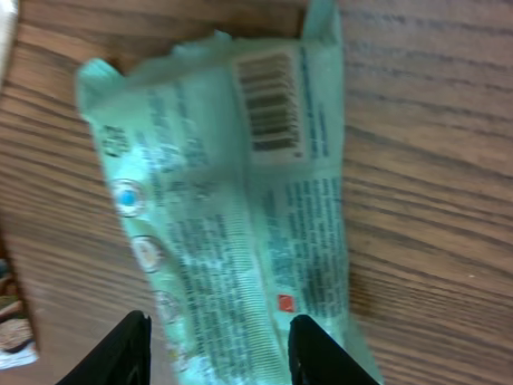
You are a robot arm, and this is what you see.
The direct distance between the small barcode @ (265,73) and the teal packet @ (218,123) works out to 1.8 cm.
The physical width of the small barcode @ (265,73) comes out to 1.4 cm.
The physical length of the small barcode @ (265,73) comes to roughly 2.5 cm.
